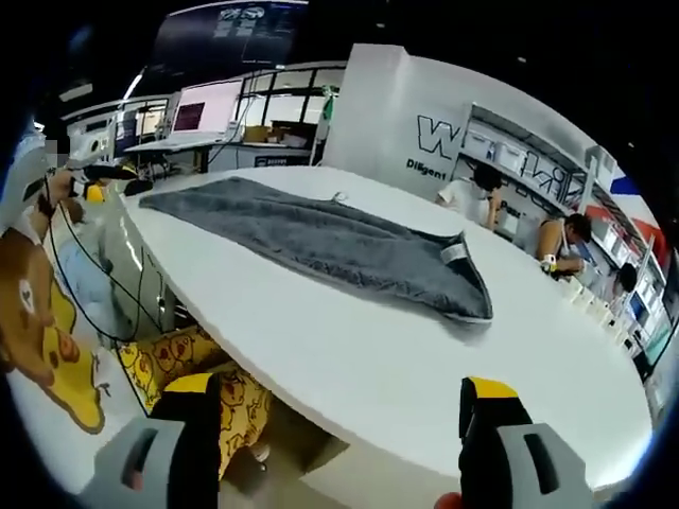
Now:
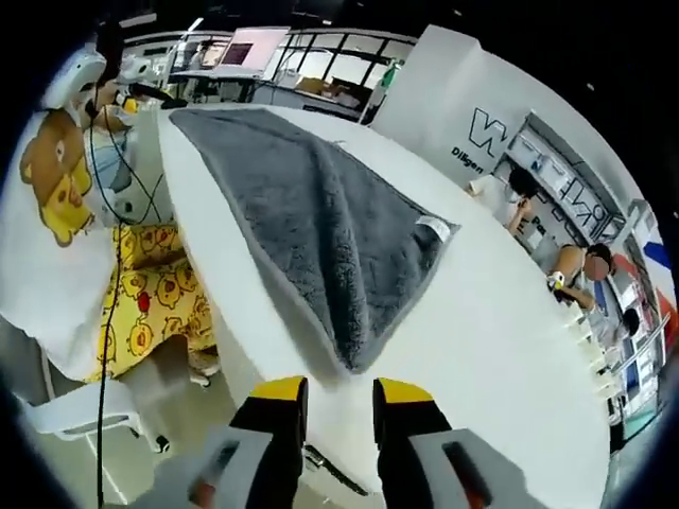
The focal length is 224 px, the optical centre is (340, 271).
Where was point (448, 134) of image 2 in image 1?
[399, 149]
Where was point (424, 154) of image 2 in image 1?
[382, 175]
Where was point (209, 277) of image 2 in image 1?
[396, 442]
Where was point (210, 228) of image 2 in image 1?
[348, 392]
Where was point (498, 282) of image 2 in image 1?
[521, 300]
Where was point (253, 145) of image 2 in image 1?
[279, 242]
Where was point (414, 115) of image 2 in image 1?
[362, 139]
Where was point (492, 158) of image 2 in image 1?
[449, 160]
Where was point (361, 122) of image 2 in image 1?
[313, 160]
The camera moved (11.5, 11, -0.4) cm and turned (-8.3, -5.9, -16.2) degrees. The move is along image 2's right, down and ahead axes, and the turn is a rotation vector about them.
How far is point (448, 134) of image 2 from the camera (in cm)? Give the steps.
In image 1: (399, 149)
Lens distortion: too large to triangulate
Depth by eye ≈ 213.7 cm
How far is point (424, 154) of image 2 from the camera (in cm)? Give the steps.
In image 1: (382, 175)
Lens distortion: too large to triangulate
Depth by eye ≈ 242.6 cm
